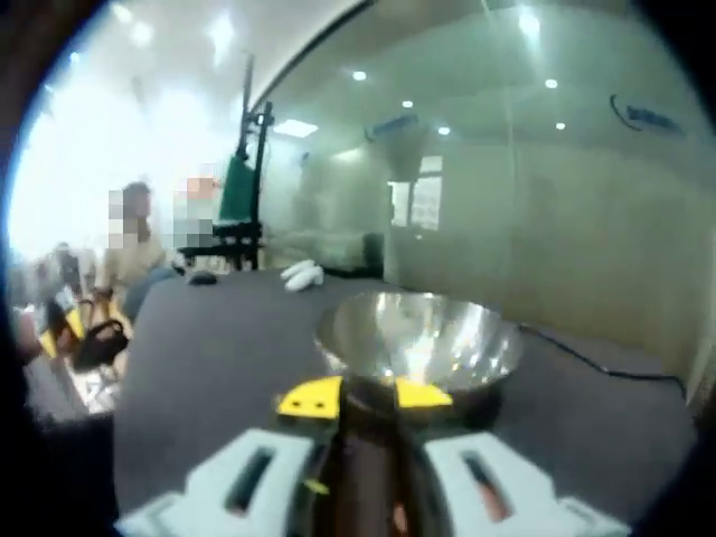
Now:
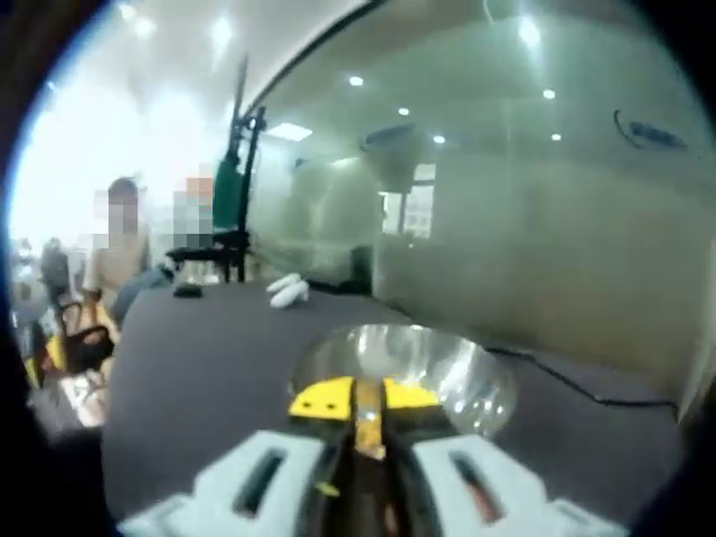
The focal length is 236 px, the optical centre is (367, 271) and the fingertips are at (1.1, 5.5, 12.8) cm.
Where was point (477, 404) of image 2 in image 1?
[485, 361]
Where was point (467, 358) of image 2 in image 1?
[476, 321]
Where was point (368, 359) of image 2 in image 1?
[385, 323]
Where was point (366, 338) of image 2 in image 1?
[382, 305]
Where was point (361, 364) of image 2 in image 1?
[376, 327]
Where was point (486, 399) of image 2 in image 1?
[493, 357]
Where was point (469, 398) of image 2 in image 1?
[479, 354]
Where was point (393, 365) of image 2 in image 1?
[408, 327]
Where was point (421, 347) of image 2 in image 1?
[433, 314]
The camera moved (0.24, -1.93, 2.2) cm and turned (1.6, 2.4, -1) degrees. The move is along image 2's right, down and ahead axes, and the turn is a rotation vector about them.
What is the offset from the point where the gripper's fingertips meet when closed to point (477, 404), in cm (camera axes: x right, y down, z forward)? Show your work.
Match in image 1: (485, 361)
Lens distortion: too large to triangulate
Estimated depth ≈ 17.3 cm
Right of the camera ≈ 10.0 cm
Down from the camera ≈ 12.1 cm
Offset = (right, down, depth) − fingertips = (10.0, 12.1, 17.3) − (1.1, 5.5, 12.8) = (8.9, 6.6, 4.5) cm
Between the fingers? no
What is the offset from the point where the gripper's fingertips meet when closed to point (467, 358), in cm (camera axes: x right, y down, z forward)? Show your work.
Match in image 1: (476, 321)
Lens distortion: too large to triangulate
Estimated depth ≈ 23.2 cm
Right of the camera ≈ 11.0 cm
Down from the camera ≈ 9.7 cm
Offset = (right, down, depth) − fingertips = (11.0, 9.7, 23.2) − (1.1, 5.5, 12.8) = (9.9, 4.2, 10.4) cm
Between the fingers? no
